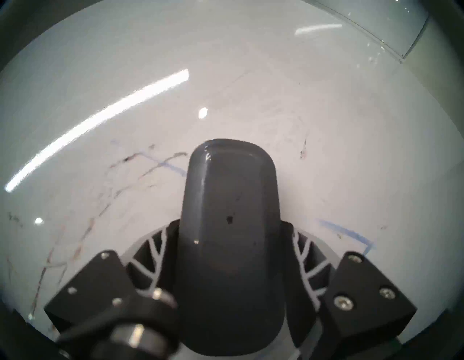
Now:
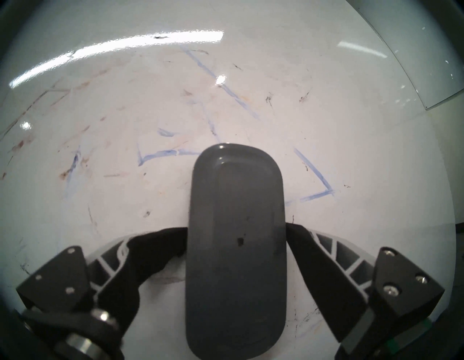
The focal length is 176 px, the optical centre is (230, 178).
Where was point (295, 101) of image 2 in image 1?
[297, 160]
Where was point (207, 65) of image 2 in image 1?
hidden
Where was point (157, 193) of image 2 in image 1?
hidden
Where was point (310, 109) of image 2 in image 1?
[315, 161]
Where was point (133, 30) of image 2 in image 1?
[97, 159]
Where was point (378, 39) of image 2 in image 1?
[338, 23]
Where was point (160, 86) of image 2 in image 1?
[152, 223]
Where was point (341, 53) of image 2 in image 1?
[316, 68]
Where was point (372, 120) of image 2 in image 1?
[378, 129]
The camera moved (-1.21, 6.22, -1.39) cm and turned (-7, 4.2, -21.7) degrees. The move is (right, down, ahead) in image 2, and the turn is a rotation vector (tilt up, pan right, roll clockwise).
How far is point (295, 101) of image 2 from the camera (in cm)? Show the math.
In image 1: (297, 160)
Lens distortion: small
Corrected for the turn = (297, 160) rotated by (7, -4.2, 21.7) degrees = (289, 163)
Disparity in y = 163 − 101 = 62 px
Pixels from centre = 163 − 178 = -15 px
Depth = (focal length × move down − pixels from centre × move ahead) / disparity = (176 × 6.22 − (-15) × (-1.39)) / 62 = (1094.72 − 20.85) / 62 = 1073.87 / 62 = 17.3 cm
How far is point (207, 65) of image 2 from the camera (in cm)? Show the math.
In image 1: hidden, so can't triangulate
Estimated depth ≈ 14.3 cm
